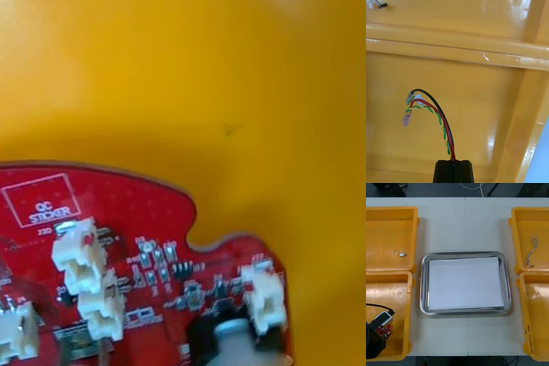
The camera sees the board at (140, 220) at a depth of 7.2 cm.
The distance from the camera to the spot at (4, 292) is 7.6 cm.
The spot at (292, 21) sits 7.6 cm from the camera.
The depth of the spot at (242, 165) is 8.5 cm.
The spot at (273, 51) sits 7.8 cm from the camera.
